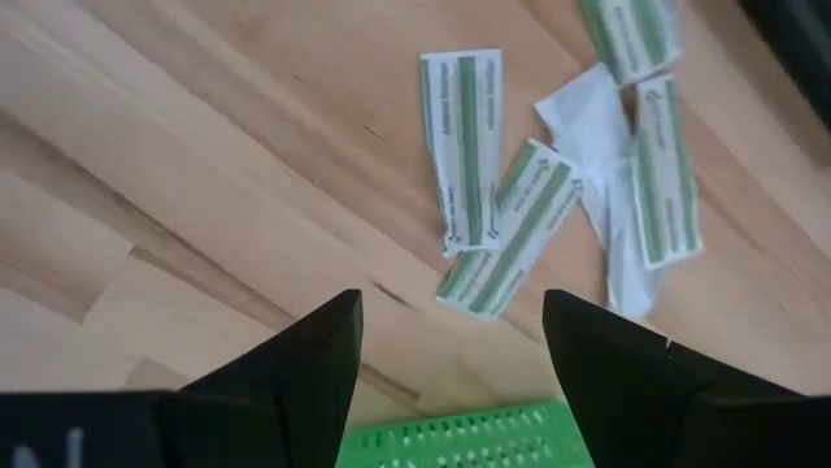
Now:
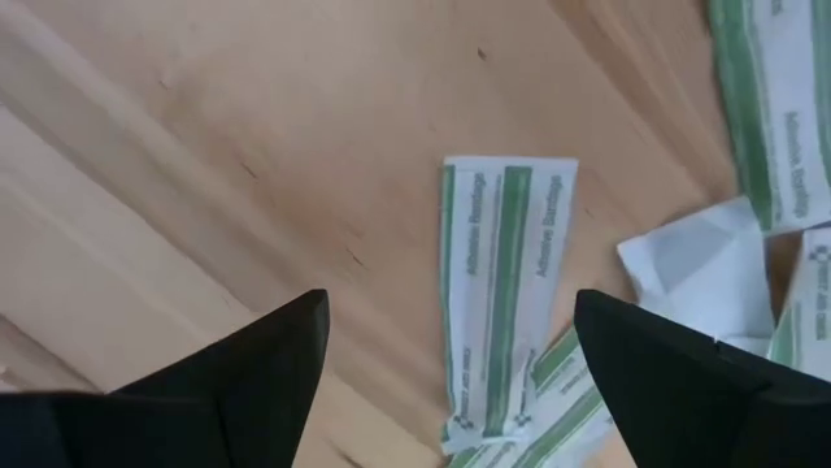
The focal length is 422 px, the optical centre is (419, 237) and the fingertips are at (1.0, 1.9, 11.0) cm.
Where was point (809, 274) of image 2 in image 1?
[647, 109]
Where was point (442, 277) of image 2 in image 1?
[428, 139]
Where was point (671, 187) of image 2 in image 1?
[561, 62]
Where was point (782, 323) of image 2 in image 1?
[637, 142]
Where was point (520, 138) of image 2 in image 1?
[464, 39]
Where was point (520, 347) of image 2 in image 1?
[484, 182]
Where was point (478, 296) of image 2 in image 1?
[453, 149]
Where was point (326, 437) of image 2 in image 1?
[363, 272]
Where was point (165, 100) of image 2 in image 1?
[241, 34]
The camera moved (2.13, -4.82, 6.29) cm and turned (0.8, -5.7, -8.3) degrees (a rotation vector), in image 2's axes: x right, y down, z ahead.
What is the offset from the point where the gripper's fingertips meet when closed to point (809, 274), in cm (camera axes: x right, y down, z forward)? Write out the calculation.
Match in image 1: (647, 109)
Lens distortion: small
With the camera's turn undone = (647, 109) rotated by (-0.8, 5.7, 8.3) degrees = (721, 147)
Shift in y = 147 - 274 = -127 px
Pixels from centre = 147 - 237 = -90 px
Depth = (focal length × move down - pixels from centre × move ahead) / shift = (422 × (-4.82) - (-90) × 6.29) / (-127) = (-2034.04 - (-566.1)) / (-127) = -1467.94 / (-127) = 11.6 cm
Right of the camera ≈ 10.9 cm
Down from the camera ≈ 1.0 cm
From the fingertips = (right, down, depth) - fingertips = (10.9, 1.0, 11.6) - (1.0, 1.9, 11.0) = (9.9, -0.9, 0.6) cm
Is that point where the fingertips would close? no
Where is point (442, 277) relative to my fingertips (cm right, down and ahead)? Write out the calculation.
Match in image 1: (428, 139)
Lens distortion: small
With the camera's turn undone = (428, 139) rotated by (-0.8, 5.7, 8.3) degrees = (484, 150)
Shift in y = 150 - 277 = -127 px
Pixels from centre = 150 - 237 = -87 px
Depth = (focal length × move down - pixels from centre × move ahead) / shift = (422 × (-4.82) - (-87) × 6.29) / (-127) = (-2034.04 - (-547.23)) / (-127) = -1486.81 / (-127) = 11.7 cm
Right of the camera = (x - centre x) × depth / focal length = (442 - 419) × 11.7 / 422 = 0.6 cm
Down from the camera = (y - centre y) × depth / focal length = (277 - 237) × 11.7 / 422 = 1.1 cm
From the fingertips = (right, down, depth) - fingertips = (0.6, 1.1, 11.7) - (1.0, 1.9, 11.0) = (-0.4, -0.8, 0.7) cm
Is that point where the fingertips would close? maybe
